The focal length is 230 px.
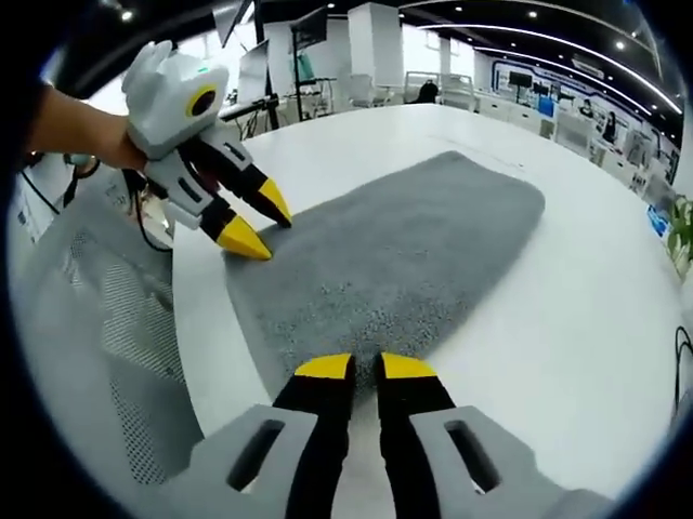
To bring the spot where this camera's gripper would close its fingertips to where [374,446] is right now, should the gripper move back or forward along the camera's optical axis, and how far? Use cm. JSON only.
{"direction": "back", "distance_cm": 3.3}

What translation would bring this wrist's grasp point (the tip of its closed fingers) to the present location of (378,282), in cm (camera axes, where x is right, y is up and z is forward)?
(0.3, 3.4, 3.4)

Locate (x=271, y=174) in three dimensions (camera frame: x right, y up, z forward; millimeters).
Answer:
(-152, 139, 366)

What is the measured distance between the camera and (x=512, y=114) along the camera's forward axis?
178.6cm

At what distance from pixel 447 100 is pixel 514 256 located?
3032 millimetres

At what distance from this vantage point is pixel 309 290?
0.162 meters

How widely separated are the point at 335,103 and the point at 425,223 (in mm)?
3955

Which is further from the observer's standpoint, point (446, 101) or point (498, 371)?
point (446, 101)

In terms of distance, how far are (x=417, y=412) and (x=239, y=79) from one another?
1.224 meters

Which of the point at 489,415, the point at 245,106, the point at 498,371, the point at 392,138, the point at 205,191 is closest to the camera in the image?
the point at 489,415

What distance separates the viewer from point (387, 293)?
0.506ft

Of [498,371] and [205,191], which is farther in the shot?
[205,191]

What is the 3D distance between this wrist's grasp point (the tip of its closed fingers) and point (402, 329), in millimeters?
20

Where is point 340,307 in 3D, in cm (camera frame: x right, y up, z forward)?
(-1.1, -3.6, 14.9)

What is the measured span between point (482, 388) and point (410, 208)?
17.8 centimetres

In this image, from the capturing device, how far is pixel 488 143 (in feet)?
1.530

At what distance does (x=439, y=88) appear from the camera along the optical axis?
2.236m

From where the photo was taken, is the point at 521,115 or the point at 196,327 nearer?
the point at 196,327

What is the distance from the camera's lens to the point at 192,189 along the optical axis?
5.22 inches

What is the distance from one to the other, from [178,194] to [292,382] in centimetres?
14.7

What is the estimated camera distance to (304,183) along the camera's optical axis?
32.4 cm

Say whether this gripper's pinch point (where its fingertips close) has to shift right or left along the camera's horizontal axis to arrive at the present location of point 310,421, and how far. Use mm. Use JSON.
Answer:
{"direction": "left", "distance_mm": 26}

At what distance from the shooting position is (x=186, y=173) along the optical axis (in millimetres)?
129

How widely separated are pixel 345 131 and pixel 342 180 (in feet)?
1.018

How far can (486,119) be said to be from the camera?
743 mm

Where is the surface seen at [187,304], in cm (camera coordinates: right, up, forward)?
(-16.7, -5.1, 17.6)

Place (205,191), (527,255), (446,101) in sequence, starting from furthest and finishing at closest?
1. (446,101)
2. (527,255)
3. (205,191)
